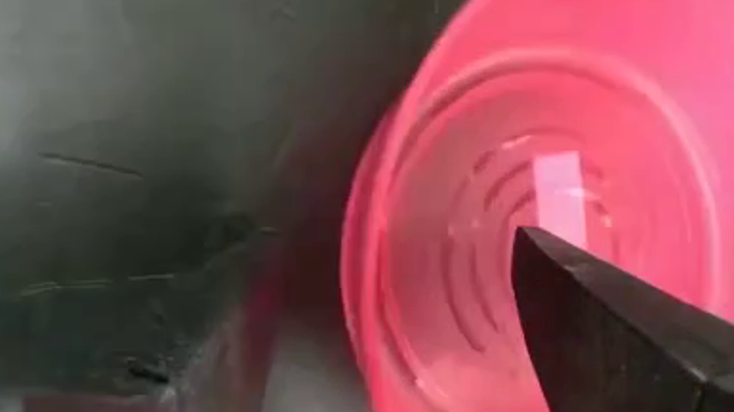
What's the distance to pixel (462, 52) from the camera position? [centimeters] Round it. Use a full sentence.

Along the camera's viewing axis, pixel (462, 52) is 12cm out.

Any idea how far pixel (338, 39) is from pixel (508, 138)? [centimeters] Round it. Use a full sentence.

Taking depth into account, pixel (338, 39) and pixel (508, 138) are 4cm apart.

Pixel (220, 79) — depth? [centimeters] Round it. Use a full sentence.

Pixel (220, 79) has a depth from the camera of 11cm.

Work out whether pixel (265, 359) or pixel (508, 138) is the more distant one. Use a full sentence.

Between pixel (508, 138) and pixel (265, 359), the one that lies farther from the camera is pixel (508, 138).

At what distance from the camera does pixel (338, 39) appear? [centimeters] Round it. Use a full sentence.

Pixel (338, 39) lies at roughly 12cm from the camera.

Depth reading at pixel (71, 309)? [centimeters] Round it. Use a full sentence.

Measured from the camera, pixel (71, 309) is 10cm away.

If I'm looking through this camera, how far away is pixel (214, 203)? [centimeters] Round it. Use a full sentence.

Pixel (214, 203) sits 11cm from the camera.

